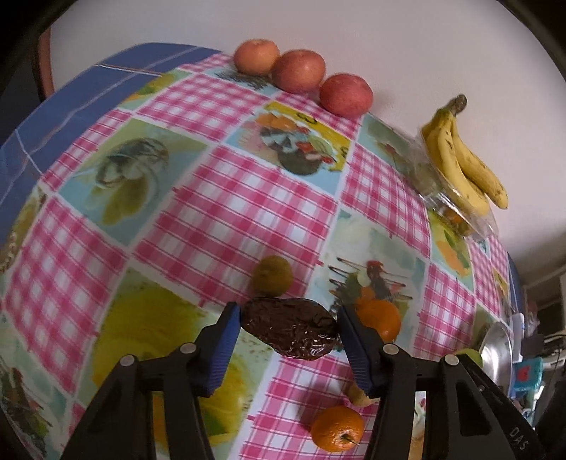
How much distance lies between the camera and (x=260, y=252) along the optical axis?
6.06 inches

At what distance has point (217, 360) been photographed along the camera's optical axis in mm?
72

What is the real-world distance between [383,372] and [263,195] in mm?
149

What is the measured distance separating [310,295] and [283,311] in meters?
0.05

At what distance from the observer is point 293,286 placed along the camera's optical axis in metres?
0.15

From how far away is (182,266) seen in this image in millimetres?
133

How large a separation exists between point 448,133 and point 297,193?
0.21 meters

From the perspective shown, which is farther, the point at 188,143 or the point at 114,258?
the point at 188,143

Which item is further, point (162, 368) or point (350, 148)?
point (350, 148)

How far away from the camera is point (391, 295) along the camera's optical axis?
17.5cm

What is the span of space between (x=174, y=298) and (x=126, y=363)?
0.07 meters

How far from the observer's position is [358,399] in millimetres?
116

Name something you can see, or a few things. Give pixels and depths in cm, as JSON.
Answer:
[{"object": "small dull green round fruit", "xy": [272, 275], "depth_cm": 12.9}, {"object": "dark brown wrinkled oblong fruit", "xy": [290, 328], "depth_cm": 10.4}, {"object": "bright orange citrus", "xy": [380, 316], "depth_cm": 13.2}, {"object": "pink checked tablecloth", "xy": [218, 212], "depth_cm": 15.5}]

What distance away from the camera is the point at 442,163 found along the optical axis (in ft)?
0.63

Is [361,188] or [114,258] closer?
[114,258]

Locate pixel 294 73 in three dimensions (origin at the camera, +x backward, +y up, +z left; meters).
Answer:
(-0.223, 0.236, -0.010)

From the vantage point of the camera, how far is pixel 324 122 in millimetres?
246

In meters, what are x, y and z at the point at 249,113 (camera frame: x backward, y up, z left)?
(-0.205, 0.151, 0.041)
